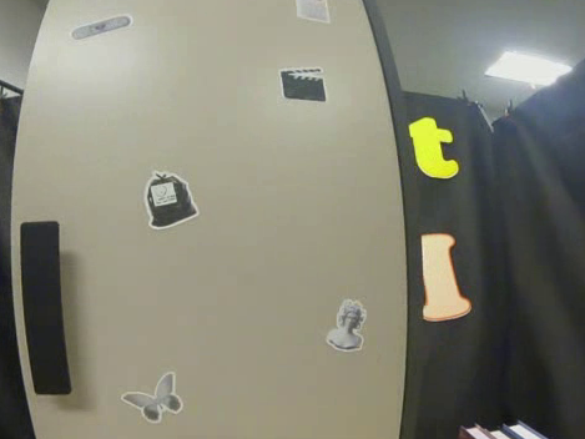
measured distance the surface at (515, 404) to the surface at (475, 418): 141 millimetres.
the surface at (485, 366) ↔ the surface at (488, 420) distance: 206 millimetres.
distance from camera to the surface at (574, 173): 1043 millimetres.
closer to camera (the surface at (14, 377) vs the surface at (515, 404)): The surface at (14, 377).
the surface at (485, 366) distance from viewpoint: 1124 millimetres.
range to the surface at (472, 206): 1399 millimetres.
